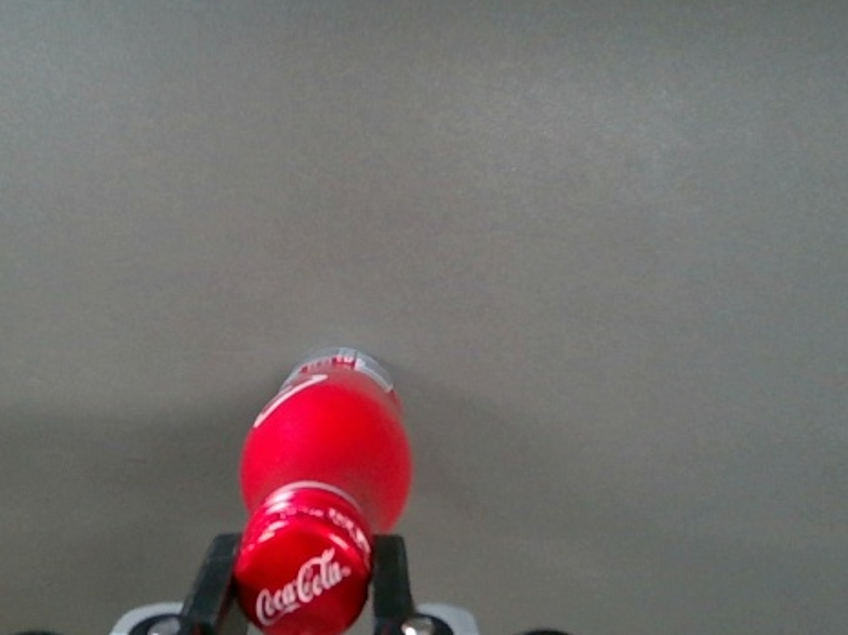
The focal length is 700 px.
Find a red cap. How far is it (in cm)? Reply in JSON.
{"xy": [304, 552], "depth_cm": 13.4}
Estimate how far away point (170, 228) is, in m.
0.306
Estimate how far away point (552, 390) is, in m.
0.310
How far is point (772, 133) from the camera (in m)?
0.298
